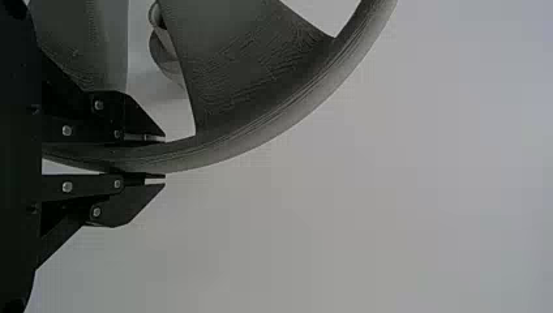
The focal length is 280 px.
(1) Less than 50 cm between the lens and point x=485, y=91?
(a) No
(b) Yes
Solution: (b) Yes
(2) What's nearer the camera in this picture, point x=360, y=89 or point x=98, y=247?
(a) point x=98, y=247
(b) point x=360, y=89
Solution: (a) point x=98, y=247
(3) From this vantage point, how far off is point x=509, y=76?
(a) 80.5 cm
(b) 37.9 cm
(c) 8.4 cm
(d) 17.8 cm
Solution: (b) 37.9 cm
(4) Please determine how far apart point x=360, y=89 and point x=314, y=121 are.
(a) 14.5 cm
(b) 7.6 cm
Solution: (b) 7.6 cm
(5) Please tell me the depth of point x=127, y=294 as seen from the camera.
(a) 29.8 cm
(b) 18.9 cm
Solution: (a) 29.8 cm
